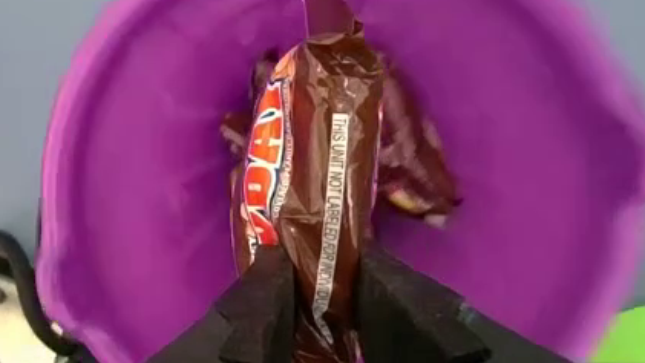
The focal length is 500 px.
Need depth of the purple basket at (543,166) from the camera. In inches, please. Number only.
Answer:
6.6
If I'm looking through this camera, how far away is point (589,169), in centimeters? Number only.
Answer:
14.9
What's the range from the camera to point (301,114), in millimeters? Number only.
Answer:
98
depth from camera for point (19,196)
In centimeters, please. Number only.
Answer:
26.3
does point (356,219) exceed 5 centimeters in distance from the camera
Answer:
yes
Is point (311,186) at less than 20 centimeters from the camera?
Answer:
yes
